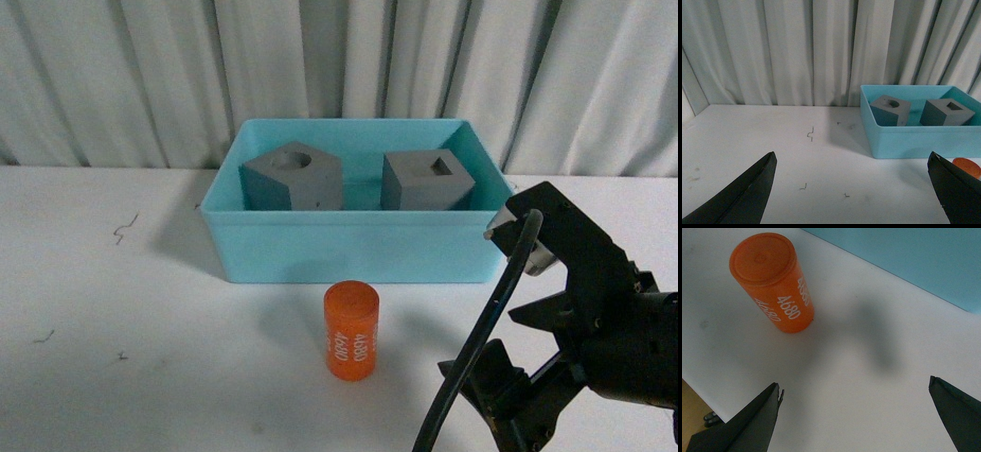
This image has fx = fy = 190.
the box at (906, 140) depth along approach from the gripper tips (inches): 10
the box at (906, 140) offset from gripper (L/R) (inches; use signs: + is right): +6
